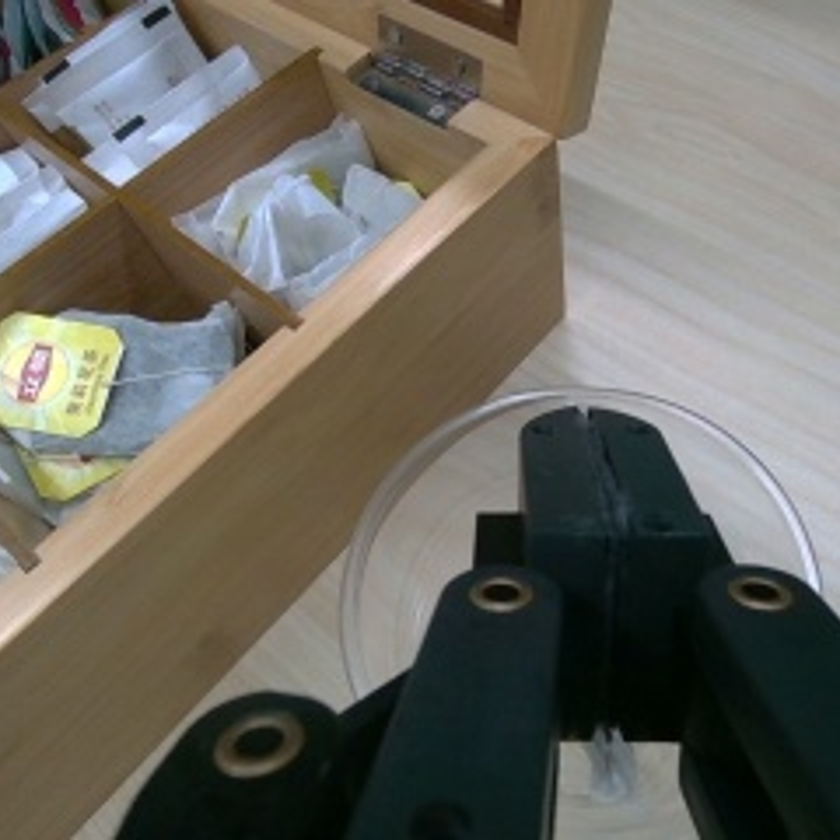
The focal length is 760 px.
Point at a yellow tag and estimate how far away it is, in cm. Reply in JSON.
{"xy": [50, 365], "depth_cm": 18.2}
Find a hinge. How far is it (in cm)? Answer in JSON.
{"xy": [421, 75], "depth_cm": 20.9}
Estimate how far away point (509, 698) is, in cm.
5.8
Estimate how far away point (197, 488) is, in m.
0.155
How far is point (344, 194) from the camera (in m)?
0.222
